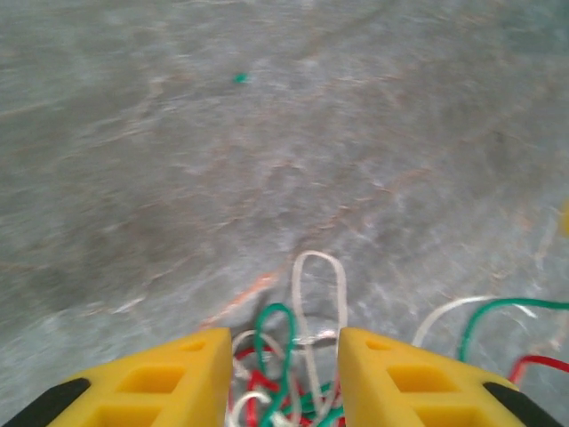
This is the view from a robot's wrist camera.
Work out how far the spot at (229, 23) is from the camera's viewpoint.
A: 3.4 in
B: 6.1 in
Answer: B: 6.1 in
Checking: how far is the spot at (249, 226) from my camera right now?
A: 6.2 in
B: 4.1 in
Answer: A: 6.2 in
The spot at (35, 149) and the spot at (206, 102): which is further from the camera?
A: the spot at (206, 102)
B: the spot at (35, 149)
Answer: A: the spot at (206, 102)
